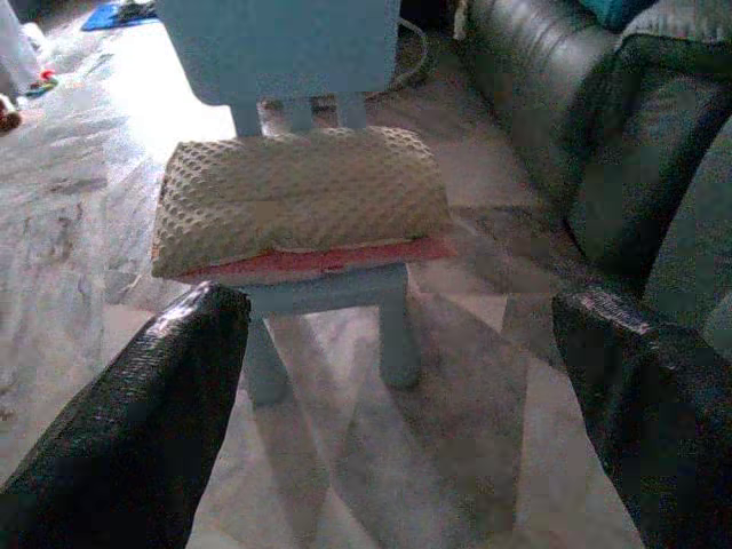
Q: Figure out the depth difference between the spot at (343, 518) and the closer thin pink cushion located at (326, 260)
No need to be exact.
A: 10 cm
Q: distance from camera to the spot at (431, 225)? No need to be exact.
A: 64 cm
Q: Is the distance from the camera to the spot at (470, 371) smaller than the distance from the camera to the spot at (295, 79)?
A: nope
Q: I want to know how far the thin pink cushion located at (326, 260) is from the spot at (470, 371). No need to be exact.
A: 43 cm
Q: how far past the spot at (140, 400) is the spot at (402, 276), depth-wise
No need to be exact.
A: 64 cm
